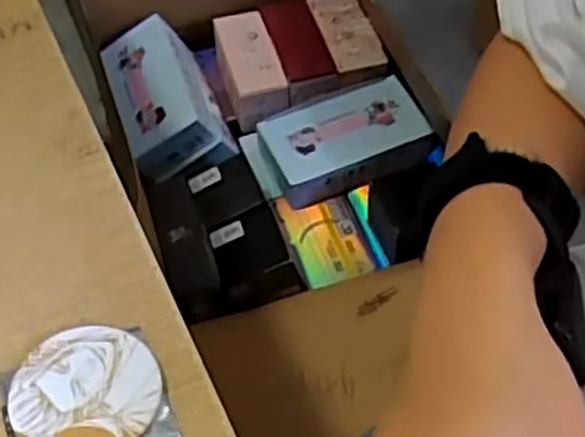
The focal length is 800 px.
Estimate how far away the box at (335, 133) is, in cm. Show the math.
Edges: (273, 172), (422, 113)
Physical size ~ 19.8 cm
Size in the image = sqrt((422 - 273)**2 + (172 - 113)**2) = 160 px
Distance from the camera = focal length * physical size / size in the image = 800 * 19.8 / 160 = 99.0 cm
